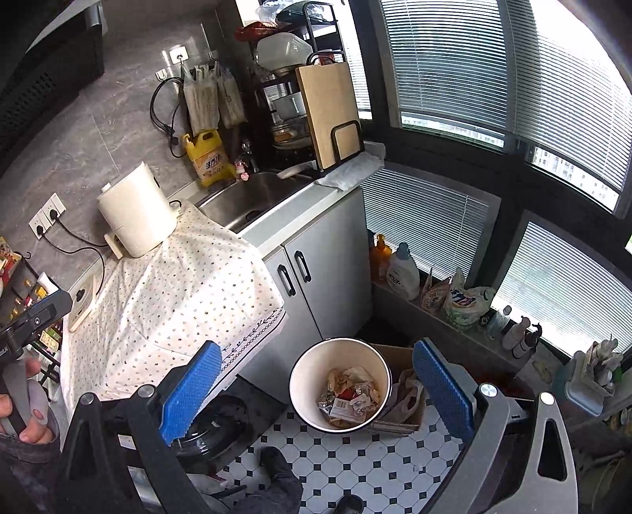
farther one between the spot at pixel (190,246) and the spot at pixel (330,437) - The spot at pixel (330,437)
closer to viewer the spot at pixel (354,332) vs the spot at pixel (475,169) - The spot at pixel (475,169)
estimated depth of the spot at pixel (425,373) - 0.093 meters
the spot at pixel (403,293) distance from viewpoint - 0.967 meters
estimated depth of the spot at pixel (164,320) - 0.441 meters
